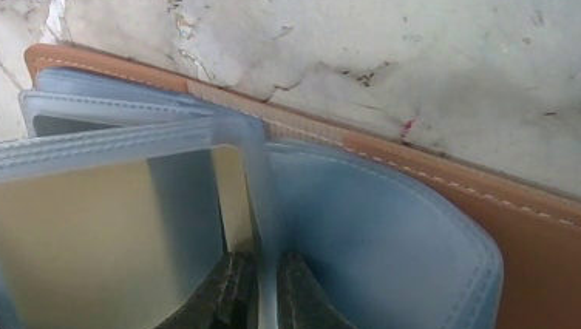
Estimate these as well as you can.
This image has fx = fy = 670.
the depth at the surface at (447, 237)? Tell me briefly.

Approximately 11.5 centimeters.

Can you tell if the surface at (292, 281) is more than 5 centimeters away from the camera?

yes

Out of the surface at (197, 111) and the surface at (42, 45), which one is the farther away? Tell me briefly.

The surface at (42, 45) is further.

How far is the surface at (113, 33) from where the picture was taken? Tell me briefly.

16.2 centimeters.

The surface at (468, 73) is how far from the camera? Tell me briefly.

Estimated at 10.3 centimeters.

Range to the surface at (214, 243)? Tell me briefly.

It's roughly 15.3 centimeters from the lens.

